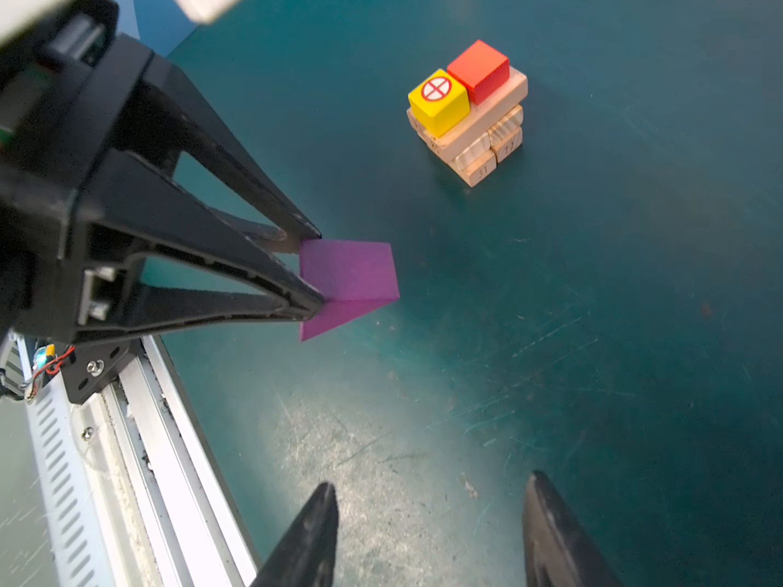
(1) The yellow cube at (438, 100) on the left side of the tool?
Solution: Nope
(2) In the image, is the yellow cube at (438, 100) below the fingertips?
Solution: Nope.
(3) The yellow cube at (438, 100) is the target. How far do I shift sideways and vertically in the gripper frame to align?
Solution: 1.9 centimetres right / 8.2 centimetres up.
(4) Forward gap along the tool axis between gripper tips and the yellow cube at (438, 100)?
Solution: 20.2 centimetres forward.
